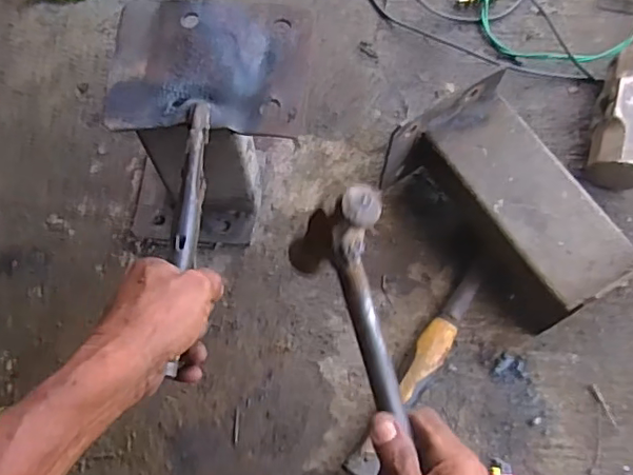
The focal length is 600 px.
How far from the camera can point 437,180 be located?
673mm

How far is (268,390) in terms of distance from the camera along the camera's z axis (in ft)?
2.030

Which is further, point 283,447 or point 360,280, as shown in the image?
point 283,447

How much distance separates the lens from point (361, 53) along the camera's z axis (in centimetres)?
76.8

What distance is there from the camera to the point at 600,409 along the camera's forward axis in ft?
1.962

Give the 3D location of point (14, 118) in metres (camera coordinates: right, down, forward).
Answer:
(-0.385, -0.151, 0.750)

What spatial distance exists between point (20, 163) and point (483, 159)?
544 mm

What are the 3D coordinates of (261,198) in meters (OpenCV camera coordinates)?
(-0.064, -0.045, 0.697)

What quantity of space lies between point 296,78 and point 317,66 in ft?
0.956

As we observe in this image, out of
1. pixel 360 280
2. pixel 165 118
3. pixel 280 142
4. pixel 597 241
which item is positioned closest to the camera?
pixel 360 280

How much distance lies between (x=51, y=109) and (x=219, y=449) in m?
0.475

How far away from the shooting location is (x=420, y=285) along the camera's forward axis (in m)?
0.655

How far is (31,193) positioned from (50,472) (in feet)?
1.559

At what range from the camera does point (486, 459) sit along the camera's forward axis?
0.578 m

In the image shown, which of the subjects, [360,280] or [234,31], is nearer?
[360,280]

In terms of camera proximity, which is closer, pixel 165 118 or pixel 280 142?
pixel 165 118

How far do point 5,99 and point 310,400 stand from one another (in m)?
0.545

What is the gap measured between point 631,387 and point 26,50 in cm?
82.2

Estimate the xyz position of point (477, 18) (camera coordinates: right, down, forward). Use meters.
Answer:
(0.203, -0.277, 0.775)

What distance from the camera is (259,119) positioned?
1.558 ft

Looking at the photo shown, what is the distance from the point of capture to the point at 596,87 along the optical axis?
0.724 m

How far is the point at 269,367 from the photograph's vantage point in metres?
0.629

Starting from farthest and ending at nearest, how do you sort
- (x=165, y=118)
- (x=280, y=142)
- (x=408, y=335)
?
(x=280, y=142)
(x=408, y=335)
(x=165, y=118)
